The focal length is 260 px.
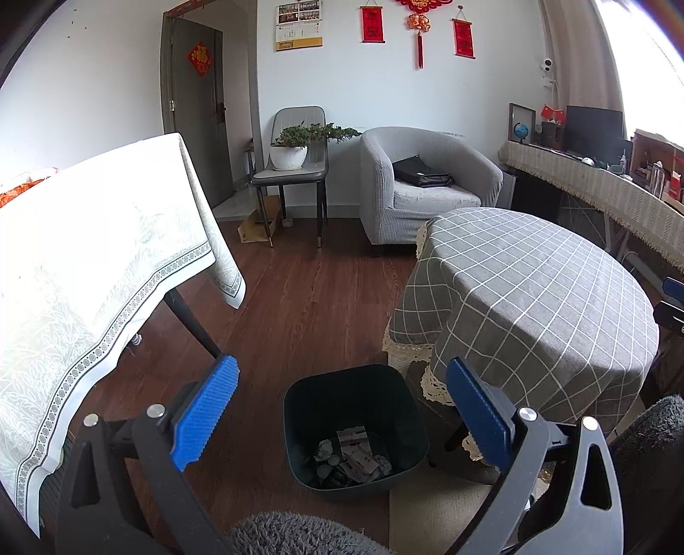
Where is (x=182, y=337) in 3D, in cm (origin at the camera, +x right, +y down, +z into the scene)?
(-64.7, 22.4, 92.5)

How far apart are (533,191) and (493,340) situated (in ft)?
5.654

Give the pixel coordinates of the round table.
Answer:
(535, 299)

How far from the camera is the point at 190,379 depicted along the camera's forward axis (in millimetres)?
758

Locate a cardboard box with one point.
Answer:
[257,222]

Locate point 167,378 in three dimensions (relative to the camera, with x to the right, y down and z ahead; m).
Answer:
(-0.620, 0.342, 0.752)

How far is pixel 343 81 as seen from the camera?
134.5cm

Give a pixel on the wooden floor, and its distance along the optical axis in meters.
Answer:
[295,308], 1.075 meters

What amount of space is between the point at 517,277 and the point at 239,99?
295.2 cm

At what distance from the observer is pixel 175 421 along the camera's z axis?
6.3cm

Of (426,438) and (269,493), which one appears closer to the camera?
(426,438)

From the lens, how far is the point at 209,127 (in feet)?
6.706

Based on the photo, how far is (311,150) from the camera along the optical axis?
1.521 metres

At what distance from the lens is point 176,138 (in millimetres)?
377

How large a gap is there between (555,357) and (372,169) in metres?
1.064

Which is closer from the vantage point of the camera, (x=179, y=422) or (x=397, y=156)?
(x=179, y=422)

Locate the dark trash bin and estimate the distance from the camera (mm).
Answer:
(357, 387), 510 mm

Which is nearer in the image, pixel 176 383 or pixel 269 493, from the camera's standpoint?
pixel 269 493

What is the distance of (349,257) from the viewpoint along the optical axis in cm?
140.3

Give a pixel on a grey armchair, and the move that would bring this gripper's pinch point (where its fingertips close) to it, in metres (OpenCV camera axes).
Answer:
(436,200), offset (0.460, -0.427, 1.024)

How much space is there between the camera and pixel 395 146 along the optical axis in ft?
4.747

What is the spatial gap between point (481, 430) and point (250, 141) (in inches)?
119.47

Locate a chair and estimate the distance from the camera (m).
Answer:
(295, 175), 1.300 m
